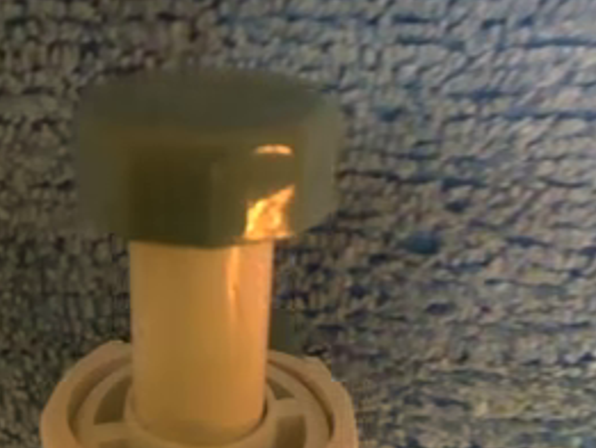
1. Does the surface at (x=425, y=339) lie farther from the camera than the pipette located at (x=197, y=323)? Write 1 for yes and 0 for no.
1
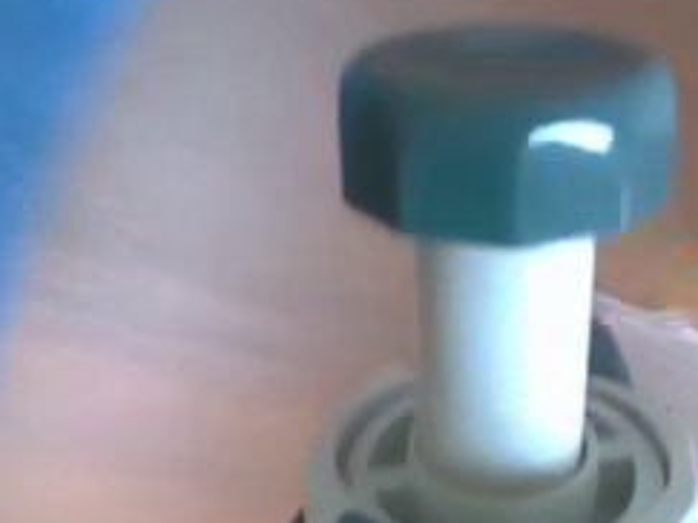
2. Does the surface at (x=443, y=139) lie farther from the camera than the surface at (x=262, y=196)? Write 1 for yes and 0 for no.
0
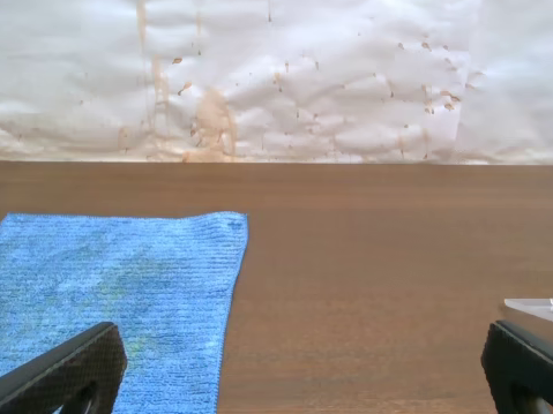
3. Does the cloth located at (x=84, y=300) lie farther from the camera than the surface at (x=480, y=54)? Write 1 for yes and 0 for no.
0
